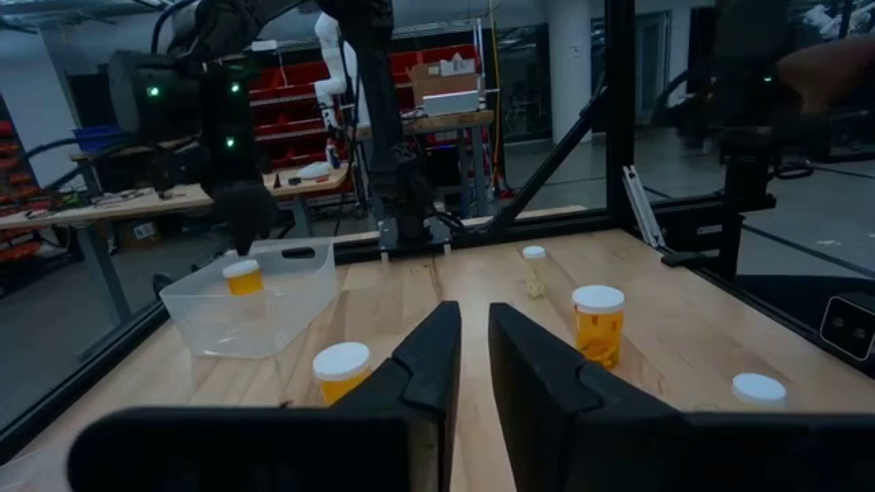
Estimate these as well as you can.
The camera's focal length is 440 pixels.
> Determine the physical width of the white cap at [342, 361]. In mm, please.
43 mm
